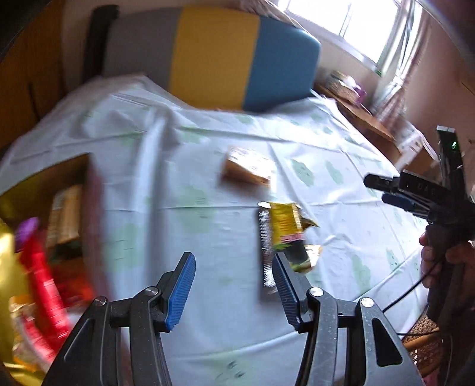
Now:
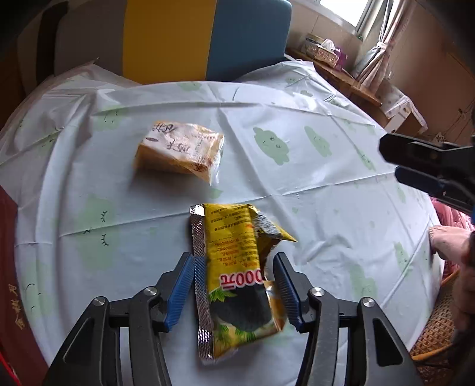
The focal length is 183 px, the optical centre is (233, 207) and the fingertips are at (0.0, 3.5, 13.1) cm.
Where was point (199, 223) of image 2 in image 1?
[265, 212]
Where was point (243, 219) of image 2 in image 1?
[293, 209]
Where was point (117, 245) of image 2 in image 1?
[211, 219]
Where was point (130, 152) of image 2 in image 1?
[213, 163]
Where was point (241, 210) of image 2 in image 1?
[292, 205]
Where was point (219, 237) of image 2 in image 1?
[280, 218]
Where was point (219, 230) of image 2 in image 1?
[279, 214]
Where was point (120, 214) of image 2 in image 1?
[211, 201]
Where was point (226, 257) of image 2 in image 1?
[284, 227]
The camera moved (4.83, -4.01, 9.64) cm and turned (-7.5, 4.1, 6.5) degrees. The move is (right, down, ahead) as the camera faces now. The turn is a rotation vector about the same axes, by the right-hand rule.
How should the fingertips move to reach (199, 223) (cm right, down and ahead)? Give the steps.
Match in image 1: (265, 212)
Lens distortion: small
Corrected for the turn = (265, 212) rotated by (7.5, -4.1, -6.5) degrees = (251, 185)
Disparity in x = 251 - 199 = 52 px
Pixels from centre = 251 - 233 = 18 px
Depth = (focal length * move right - pixels from centre * move ahead) / disparity = (183 * 4.83 - 18 * 9.64) / 52 = (883.89 - 173.52) / 52 = 710.37 / 52 = 13.7 cm
Right of the camera = (x - centre x) * depth / focal length = (199 - 233) * 13.7 / 183 = -2.5 cm
Down from the camera = (y - centre y) * depth / focal length = (223 - 207) * 13.7 / 183 = 1.2 cm
Offset = (right, down, depth) - fingertips = (-2.5, 1.2, 13.7) - (0.0, 3.5, 13.1) = (-2.5, -2.3, 0.6) cm
Between the fingers? no
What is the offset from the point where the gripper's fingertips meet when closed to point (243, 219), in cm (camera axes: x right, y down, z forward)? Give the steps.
Match in image 1: (293, 209)
Lens distortion: small
Corrected for the turn = (293, 209) rotated by (7.5, -4.1, -6.5) degrees = (278, 179)
Disparity in y = 179 - 219 = -40 px
Pixels from centre = 179 - 207 = -28 px
Depth = (focal length * move down - pixels from centre * move ahead) / disparity = (183 * (-4.01) - (-28) * 9.64) / (-40) = (-733.83 - (-269.92)) / (-40) = -463.91 / (-40) = 11.6 cm
Right of the camera = (x - centre x) * depth / focal length = (243 - 233) * 11.6 / 183 = 0.6 cm
Down from the camera = (y - centre y) * depth / focal length = (219 - 207) * 11.6 / 183 = 0.8 cm
Offset = (right, down, depth) - fingertips = (0.6, 0.8, 11.6) - (0.0, 3.5, 13.1) = (0.6, -2.7, -1.5) cm
Between the fingers? no
